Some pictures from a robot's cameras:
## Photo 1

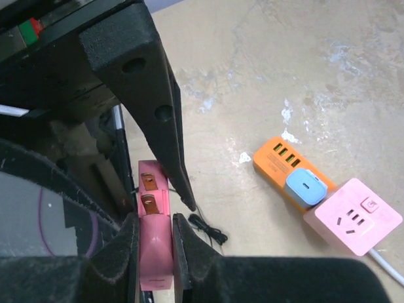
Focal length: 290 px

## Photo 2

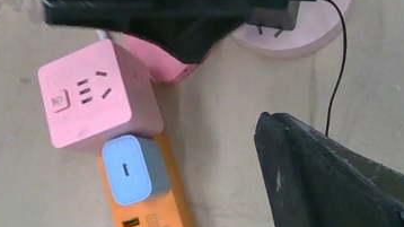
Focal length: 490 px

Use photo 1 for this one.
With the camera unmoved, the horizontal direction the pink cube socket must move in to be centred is left.
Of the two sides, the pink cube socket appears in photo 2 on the left.
